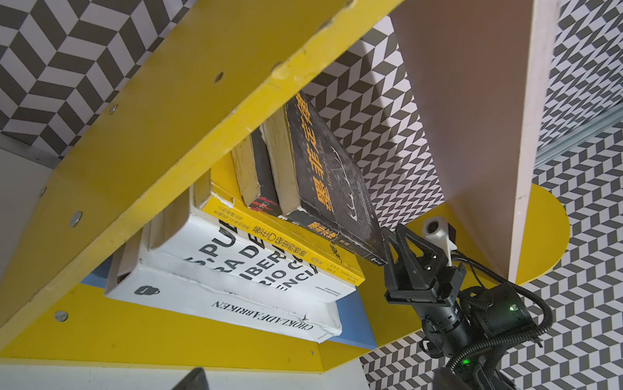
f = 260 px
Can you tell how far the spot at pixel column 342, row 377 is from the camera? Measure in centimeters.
63.4 centimeters.
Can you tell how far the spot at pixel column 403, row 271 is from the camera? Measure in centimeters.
35.7 centimeters.
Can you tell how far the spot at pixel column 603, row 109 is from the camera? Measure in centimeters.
70.1 centimeters.
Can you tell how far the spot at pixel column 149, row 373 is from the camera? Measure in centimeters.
27.9 centimeters.
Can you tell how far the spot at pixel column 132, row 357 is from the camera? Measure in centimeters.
26.6 centimeters.
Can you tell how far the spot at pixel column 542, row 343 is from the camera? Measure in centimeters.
65.6 centimeters.
